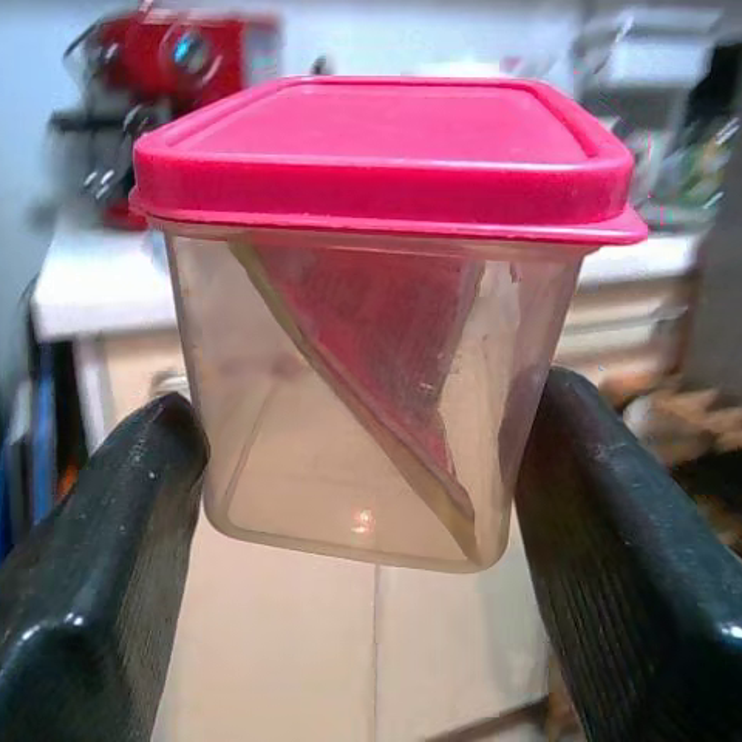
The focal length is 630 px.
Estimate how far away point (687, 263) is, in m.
0.766
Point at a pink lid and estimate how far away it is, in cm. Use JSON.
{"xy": [391, 155], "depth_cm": 7.2}
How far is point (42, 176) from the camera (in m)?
1.006
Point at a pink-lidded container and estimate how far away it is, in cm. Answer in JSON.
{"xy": [382, 238], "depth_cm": 7.5}
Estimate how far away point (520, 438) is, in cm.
9.1
